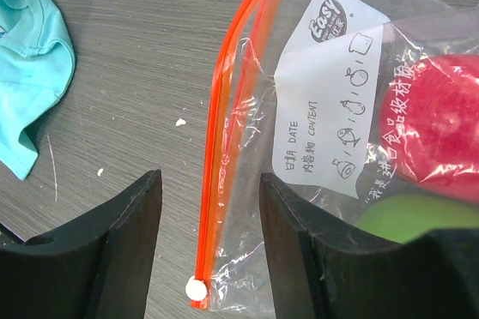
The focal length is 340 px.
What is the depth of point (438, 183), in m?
0.162
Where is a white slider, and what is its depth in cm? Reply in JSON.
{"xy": [195, 290], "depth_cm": 24.0}
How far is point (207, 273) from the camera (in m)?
0.236
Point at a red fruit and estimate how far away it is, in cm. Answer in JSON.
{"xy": [442, 126], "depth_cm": 15.5}
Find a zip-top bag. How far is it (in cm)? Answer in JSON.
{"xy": [322, 109], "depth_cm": 18.3}
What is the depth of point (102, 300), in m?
0.072
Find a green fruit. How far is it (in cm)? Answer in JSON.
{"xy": [416, 216], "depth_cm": 17.5}
